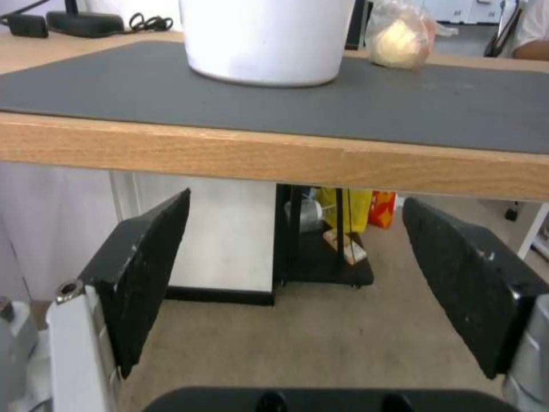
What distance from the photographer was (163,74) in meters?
0.318

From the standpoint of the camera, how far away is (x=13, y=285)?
1018 millimetres

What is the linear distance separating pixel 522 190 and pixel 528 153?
0.91 inches

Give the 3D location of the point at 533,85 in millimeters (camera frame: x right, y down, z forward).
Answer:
(400, -139, 421)

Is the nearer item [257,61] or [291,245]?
[257,61]

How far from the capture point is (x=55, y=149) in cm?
20.0

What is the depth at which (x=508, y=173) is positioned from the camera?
0.196 meters

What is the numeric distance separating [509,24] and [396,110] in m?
2.234

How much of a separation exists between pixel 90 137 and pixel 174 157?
6.0 centimetres

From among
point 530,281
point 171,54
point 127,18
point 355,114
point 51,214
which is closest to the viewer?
point 530,281

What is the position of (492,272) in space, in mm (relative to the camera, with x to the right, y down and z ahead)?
(65, 15, 81)

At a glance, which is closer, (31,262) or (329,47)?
(329,47)

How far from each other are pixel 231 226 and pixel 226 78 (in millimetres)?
773

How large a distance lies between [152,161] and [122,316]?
13.3 cm

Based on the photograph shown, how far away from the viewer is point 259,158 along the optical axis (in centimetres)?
20.0

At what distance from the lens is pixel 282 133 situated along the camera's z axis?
0.205 meters

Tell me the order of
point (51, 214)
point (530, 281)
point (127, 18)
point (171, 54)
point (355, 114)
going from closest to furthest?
1. point (530, 281)
2. point (355, 114)
3. point (171, 54)
4. point (127, 18)
5. point (51, 214)

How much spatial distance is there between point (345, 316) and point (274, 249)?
36.1cm

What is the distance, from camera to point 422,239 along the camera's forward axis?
113 millimetres

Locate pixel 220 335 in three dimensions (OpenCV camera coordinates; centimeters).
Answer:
(-19.5, 36.1, 103.6)

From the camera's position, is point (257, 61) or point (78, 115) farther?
point (257, 61)

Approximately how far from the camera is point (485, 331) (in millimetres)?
84

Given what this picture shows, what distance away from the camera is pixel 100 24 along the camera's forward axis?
1.920 ft
